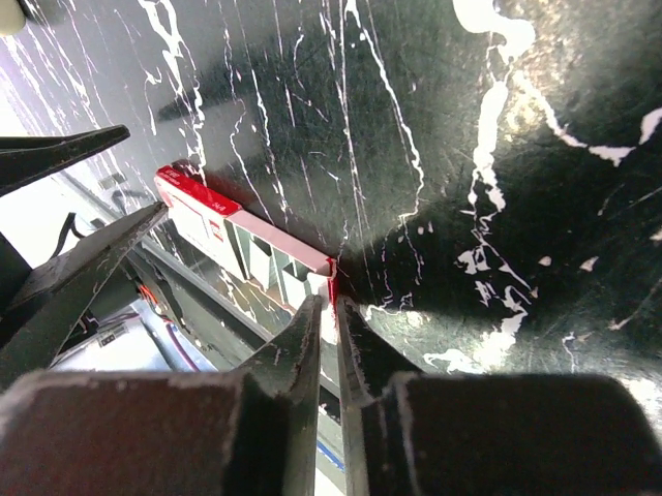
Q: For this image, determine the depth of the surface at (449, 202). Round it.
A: It's about 9 centimeters away.
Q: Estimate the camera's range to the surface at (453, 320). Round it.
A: About 12 centimeters.
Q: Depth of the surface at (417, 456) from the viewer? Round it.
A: 3 centimeters from the camera.
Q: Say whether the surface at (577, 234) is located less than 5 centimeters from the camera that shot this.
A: No.
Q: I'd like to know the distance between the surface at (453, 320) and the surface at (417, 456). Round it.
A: That's roughly 9 centimeters.
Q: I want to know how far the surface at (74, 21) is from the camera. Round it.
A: Somewhere near 20 centimeters.
